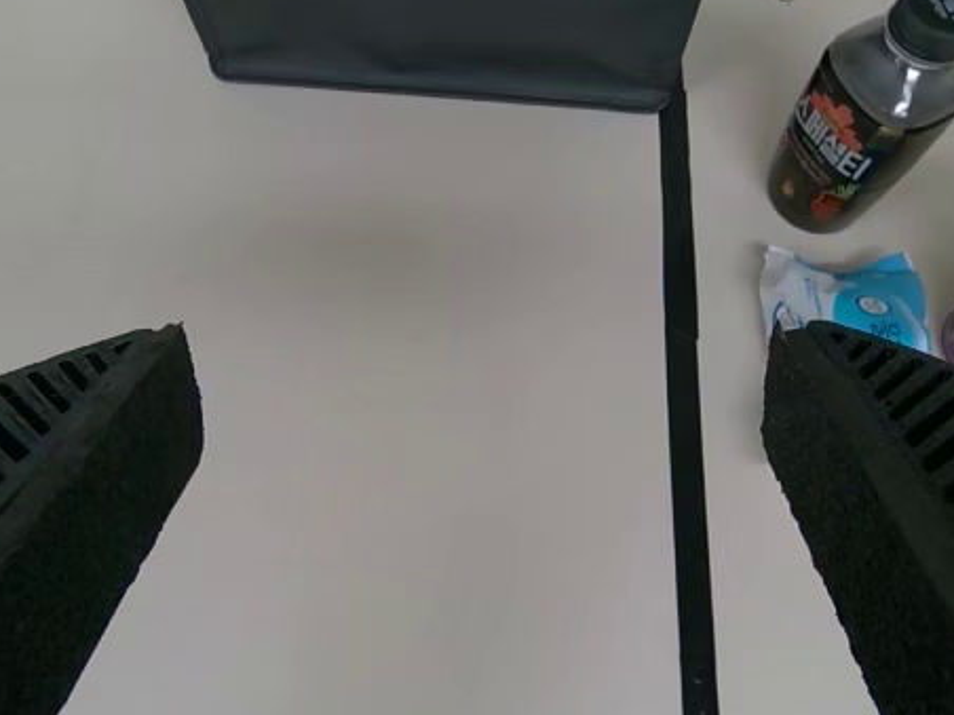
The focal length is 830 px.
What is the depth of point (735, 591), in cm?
41.6
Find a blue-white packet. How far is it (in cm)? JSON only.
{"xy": [874, 296], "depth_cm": 43.1}
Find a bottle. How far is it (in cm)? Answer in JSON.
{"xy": [889, 85], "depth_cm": 40.1}
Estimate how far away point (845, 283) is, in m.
0.445
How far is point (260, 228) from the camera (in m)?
0.478
